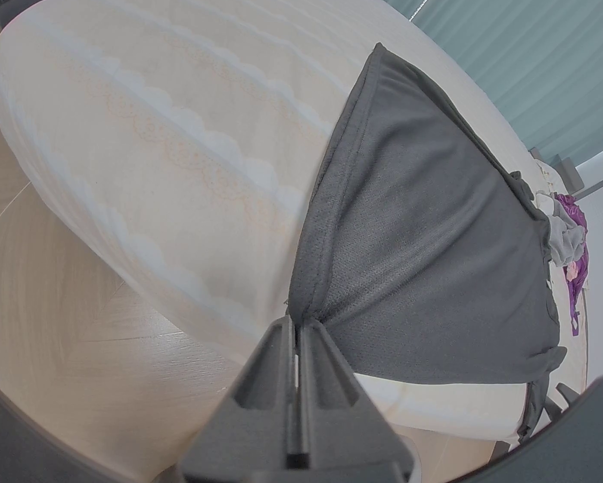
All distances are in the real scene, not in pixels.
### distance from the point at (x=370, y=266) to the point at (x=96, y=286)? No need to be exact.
Around 55 centimetres

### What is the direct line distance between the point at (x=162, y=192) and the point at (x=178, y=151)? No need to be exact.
Around 3 centimetres

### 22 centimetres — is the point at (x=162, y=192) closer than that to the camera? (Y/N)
Y

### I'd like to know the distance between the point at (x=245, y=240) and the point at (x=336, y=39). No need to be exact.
Around 32 centimetres

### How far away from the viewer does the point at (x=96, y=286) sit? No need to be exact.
Around 38 centimetres

